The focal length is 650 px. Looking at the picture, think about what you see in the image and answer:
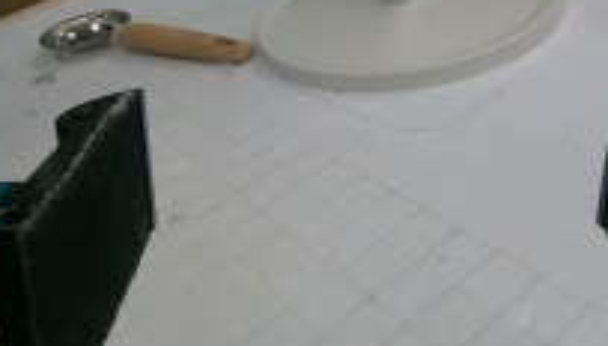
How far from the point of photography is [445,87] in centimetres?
35.0

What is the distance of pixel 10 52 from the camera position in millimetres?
553

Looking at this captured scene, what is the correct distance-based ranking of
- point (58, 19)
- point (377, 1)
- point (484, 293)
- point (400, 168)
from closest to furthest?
point (484, 293) < point (400, 168) < point (377, 1) < point (58, 19)

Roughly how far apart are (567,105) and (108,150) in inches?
10.76

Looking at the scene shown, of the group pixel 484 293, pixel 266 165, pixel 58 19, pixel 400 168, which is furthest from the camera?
pixel 58 19

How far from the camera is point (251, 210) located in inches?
11.91

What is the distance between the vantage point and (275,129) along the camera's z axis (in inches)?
13.94

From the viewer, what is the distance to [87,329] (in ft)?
0.27

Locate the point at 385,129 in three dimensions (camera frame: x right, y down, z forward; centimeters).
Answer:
(4.2, -2.3, 33.1)

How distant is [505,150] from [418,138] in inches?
1.67

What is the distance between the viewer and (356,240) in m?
0.27

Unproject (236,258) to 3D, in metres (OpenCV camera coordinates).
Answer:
(-0.028, 0.035, 0.278)

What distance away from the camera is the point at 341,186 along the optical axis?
30.1 cm

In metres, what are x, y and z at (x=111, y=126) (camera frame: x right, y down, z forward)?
(-0.027, -0.007, 0.090)

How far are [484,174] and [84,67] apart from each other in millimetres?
329

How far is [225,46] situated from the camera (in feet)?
1.41

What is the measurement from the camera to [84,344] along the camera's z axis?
0.271ft

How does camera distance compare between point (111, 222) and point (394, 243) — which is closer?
point (111, 222)

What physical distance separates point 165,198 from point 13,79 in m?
0.25

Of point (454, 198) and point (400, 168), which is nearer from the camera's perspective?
point (454, 198)

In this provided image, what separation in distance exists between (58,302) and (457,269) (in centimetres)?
19.2

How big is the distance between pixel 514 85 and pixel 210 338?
20.3cm
